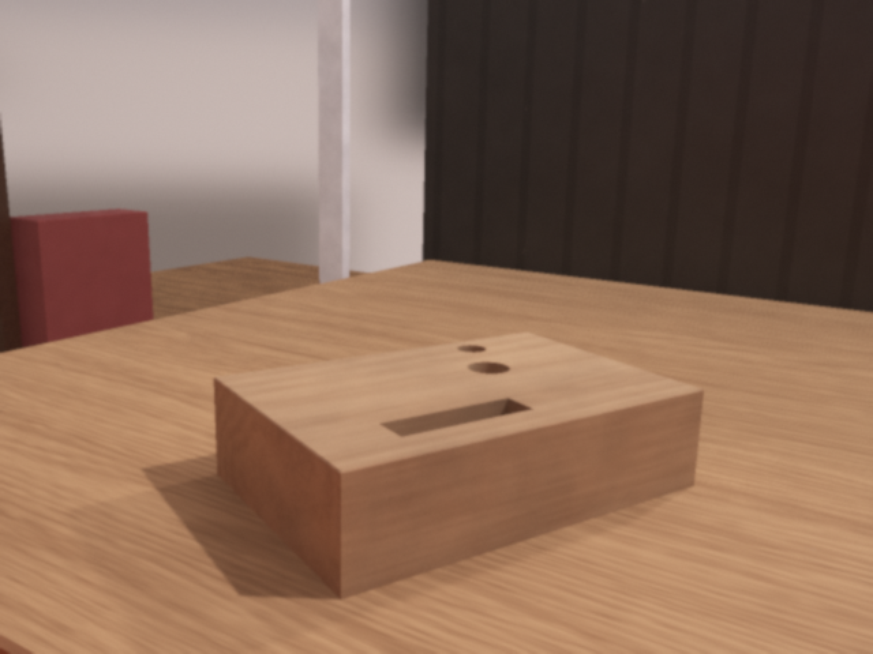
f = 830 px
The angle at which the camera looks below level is 13°.
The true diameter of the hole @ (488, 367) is 1.9 centimetres.
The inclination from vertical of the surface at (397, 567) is 0°.
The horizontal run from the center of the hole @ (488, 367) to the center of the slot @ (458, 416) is 6.5 centimetres.
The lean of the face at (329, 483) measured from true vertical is 0°.
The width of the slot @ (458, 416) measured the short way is 1.5 centimetres.
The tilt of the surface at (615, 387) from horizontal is 0°.
